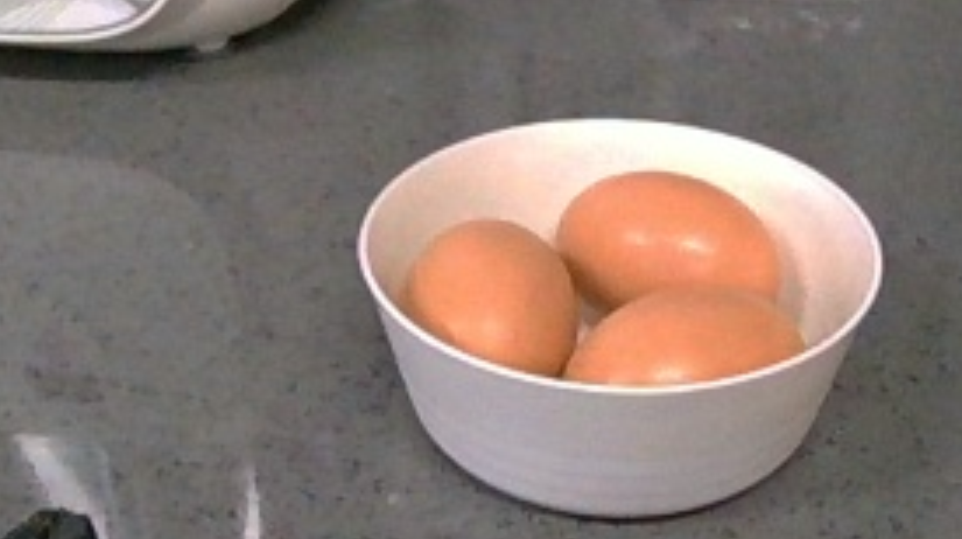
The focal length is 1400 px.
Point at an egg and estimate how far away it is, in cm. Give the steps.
Position in the image: (669, 236)
Edges: (557, 243), (774, 235)
Size in pixels = √((774 − 557)² + (243 − 235)²) = 217 px
Physical size ≈ 5.4 cm
Distance from the camera = focal length × physical size ÷ size in pixels = 1400 × 5.4 ÷ 217 = 34.8 cm
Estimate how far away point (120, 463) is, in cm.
32.4
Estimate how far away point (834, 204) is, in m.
0.34
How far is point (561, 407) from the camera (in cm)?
28.1
